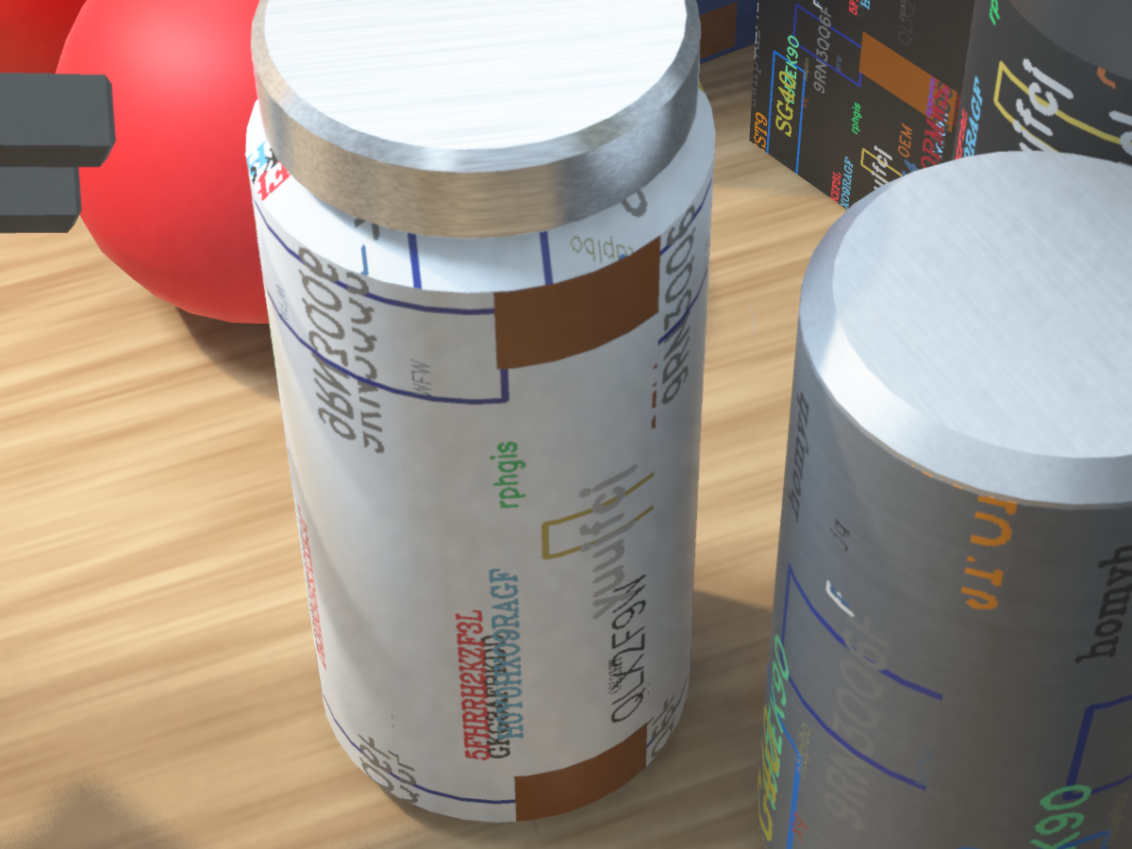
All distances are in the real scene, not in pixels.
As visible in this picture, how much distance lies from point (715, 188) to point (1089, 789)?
0.20 metres

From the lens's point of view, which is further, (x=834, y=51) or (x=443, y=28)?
(x=834, y=51)

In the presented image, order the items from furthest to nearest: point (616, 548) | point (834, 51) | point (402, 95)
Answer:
point (834, 51)
point (616, 548)
point (402, 95)

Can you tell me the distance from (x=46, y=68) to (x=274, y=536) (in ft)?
0.40

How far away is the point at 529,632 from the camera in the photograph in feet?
1.16

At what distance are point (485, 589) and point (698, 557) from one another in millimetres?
98

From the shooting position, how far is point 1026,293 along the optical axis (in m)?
0.31

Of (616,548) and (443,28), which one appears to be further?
(616,548)

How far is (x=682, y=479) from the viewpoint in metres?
0.35

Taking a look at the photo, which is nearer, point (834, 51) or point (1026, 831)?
point (1026, 831)

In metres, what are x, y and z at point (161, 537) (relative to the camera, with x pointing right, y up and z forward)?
(-0.076, -0.021, 0.441)

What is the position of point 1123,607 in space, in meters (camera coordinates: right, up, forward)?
(0.072, -0.024, 0.304)

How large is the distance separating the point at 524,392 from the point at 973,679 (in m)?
0.07

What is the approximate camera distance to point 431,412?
0.32 m

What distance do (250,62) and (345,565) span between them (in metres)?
0.11

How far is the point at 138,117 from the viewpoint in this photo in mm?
429

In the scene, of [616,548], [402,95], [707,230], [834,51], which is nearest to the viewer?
[402,95]

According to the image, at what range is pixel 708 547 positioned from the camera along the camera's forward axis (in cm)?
43.8

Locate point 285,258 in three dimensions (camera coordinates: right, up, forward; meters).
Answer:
(-0.038, 0.022, 0.315)

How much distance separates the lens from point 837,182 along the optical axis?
49.9 centimetres

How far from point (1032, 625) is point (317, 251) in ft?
0.34

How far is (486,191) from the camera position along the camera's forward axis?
293 millimetres

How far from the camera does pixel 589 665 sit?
36.5 centimetres
